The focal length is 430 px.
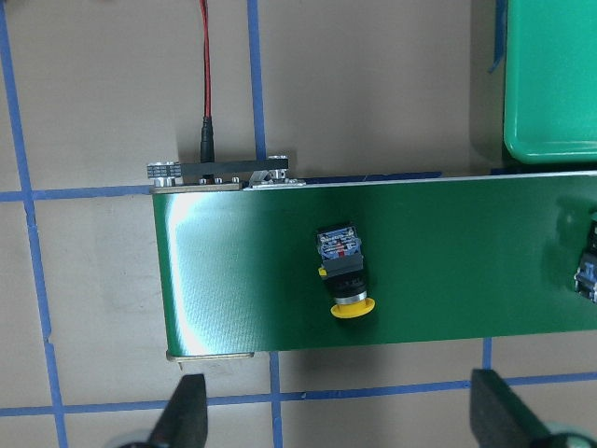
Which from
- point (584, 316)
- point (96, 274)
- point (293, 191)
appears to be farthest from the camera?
point (96, 274)

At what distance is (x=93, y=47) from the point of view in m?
0.420

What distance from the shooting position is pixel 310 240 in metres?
0.388

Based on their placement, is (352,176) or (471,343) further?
(471,343)

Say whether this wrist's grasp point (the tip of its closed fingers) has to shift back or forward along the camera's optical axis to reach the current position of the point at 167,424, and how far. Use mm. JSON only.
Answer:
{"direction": "back", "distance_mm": 46}

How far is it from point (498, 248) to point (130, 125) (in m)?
0.375

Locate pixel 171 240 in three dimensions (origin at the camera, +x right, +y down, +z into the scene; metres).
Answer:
(-0.115, 0.013, 0.382)

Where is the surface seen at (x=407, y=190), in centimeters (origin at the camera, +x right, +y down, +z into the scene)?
(9.5, -3.1, 38.5)

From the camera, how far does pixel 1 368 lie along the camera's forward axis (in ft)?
1.546

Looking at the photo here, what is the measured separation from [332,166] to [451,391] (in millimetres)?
294

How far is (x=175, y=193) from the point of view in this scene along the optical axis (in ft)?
1.233

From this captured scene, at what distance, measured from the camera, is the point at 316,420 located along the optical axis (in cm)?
49.7

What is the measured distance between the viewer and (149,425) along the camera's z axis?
0.490 m

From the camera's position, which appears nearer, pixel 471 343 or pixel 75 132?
pixel 75 132

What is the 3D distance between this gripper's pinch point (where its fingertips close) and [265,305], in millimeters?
239

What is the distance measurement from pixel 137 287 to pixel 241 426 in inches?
7.79

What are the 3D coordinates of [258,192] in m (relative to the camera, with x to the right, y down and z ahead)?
(-0.037, -0.029, 0.380)

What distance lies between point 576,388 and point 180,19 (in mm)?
595

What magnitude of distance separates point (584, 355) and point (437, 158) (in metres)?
0.291

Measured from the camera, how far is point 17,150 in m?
0.433

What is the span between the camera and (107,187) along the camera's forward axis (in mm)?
443

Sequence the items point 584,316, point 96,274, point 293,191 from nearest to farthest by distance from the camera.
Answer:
point 293,191
point 584,316
point 96,274

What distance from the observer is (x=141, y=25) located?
418 mm

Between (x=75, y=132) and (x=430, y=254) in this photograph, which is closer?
(x=430, y=254)

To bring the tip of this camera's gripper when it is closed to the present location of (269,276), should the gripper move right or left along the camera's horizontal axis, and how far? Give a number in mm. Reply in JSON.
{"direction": "left", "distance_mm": 41}

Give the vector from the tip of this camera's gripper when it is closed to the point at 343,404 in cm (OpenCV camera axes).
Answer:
(3.7, 14.7, 33.5)

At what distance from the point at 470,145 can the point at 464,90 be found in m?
0.056
